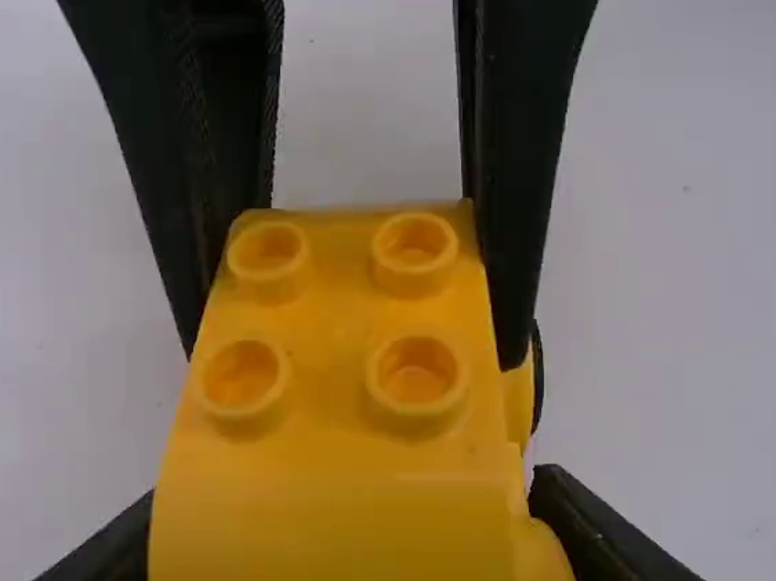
<question>fingers to the yellow block near (341,486) how far
Give it in cm. Number only.</question>
<answer>4.8</answer>
